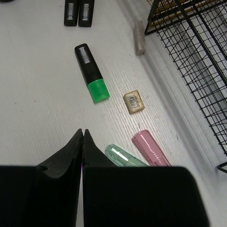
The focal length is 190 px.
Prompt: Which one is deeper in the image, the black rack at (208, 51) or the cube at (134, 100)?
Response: The cube.

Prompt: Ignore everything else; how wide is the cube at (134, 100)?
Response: Approximately 2.5 centimetres.

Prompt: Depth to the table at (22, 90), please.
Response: Approximately 33.3 centimetres.

